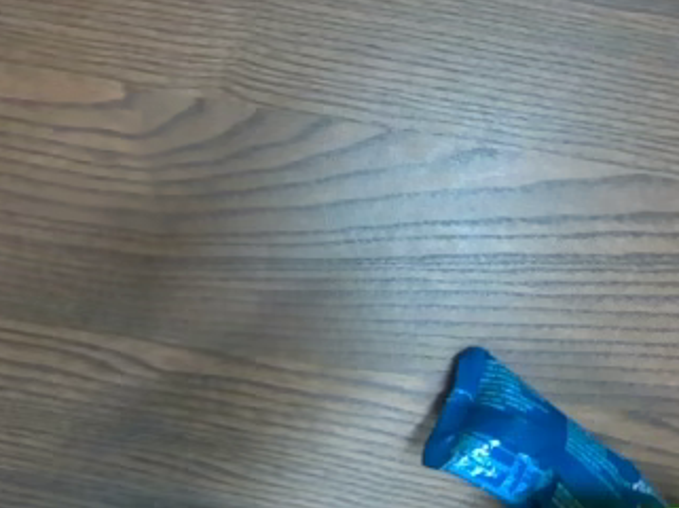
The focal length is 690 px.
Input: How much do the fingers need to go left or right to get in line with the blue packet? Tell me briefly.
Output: About 82 millimeters to the right.
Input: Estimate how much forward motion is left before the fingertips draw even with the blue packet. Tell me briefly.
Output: 163 millimeters ahead.
